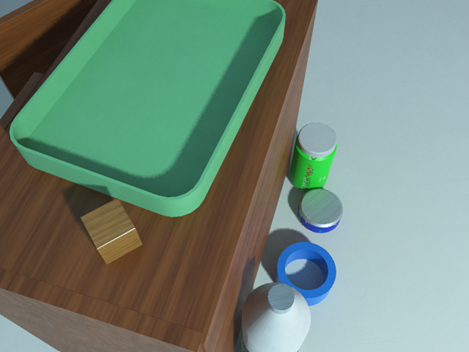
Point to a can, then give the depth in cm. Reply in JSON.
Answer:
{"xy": [319, 210], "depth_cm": 89.4}

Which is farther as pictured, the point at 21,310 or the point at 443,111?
the point at 443,111

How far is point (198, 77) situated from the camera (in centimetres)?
55.5

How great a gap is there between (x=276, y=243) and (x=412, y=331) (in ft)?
0.925

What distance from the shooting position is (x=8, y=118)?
0.528m

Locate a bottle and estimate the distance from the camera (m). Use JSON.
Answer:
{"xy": [274, 319], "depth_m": 0.543}

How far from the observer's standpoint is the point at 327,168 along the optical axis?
889mm

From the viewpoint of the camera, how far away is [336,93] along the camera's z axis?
3.597 feet

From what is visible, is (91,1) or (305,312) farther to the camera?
(91,1)

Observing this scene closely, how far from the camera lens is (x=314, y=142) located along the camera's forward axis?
0.847m

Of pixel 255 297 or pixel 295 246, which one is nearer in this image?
pixel 255 297

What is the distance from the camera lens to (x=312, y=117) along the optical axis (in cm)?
105.8

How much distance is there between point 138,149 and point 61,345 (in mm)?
384

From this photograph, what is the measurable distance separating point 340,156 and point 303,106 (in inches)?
6.11

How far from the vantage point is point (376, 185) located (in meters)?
0.964

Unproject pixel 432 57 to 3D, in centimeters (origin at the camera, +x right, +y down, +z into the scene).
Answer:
(49.4, -29.5, 115.7)

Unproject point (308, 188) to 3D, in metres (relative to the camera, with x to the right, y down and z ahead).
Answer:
(0.150, 0.026, 0.936)

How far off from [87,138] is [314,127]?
47.4 cm

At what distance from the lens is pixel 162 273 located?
1.412 ft
